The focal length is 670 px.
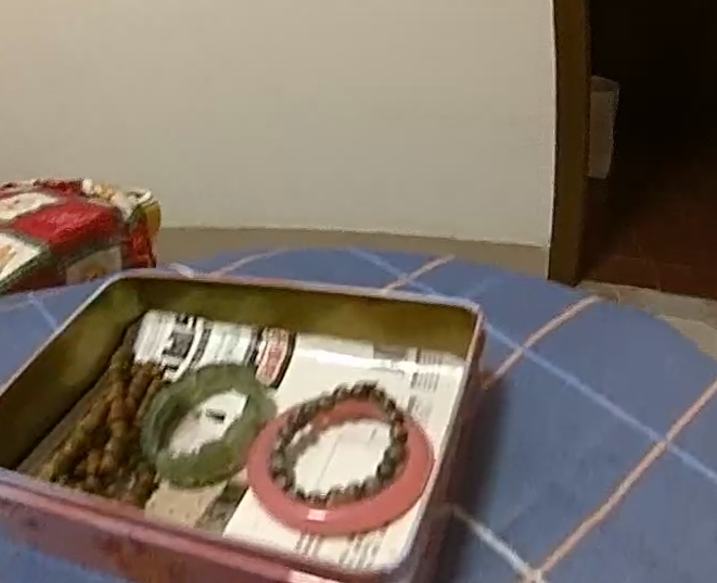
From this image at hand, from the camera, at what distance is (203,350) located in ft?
1.131

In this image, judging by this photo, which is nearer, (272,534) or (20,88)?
(272,534)

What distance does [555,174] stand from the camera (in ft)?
4.477

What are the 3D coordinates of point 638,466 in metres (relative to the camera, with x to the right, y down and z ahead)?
(0.121, 0.067, 0.258)

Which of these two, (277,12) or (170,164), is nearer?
(277,12)

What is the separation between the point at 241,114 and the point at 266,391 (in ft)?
4.033

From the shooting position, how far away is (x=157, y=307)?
35.5 centimetres

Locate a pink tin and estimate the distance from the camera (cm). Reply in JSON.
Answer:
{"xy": [187, 558], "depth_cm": 20.1}

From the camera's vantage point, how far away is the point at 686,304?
4.666ft

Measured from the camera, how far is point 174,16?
4.355 feet

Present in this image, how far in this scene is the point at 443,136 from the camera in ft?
4.521

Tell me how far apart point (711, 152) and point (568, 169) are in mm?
1370

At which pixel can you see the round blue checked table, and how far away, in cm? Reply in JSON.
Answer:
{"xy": [610, 502], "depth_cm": 24.6}

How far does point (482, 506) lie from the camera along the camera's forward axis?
0.254 meters

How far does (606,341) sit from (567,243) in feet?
3.881

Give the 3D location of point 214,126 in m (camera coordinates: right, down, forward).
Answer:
(-0.312, -0.382, 1.463)

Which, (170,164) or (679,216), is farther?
(679,216)

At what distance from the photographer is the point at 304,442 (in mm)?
288

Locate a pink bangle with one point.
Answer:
(340,476)

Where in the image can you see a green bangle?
(210, 422)

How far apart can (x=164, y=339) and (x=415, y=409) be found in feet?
0.473
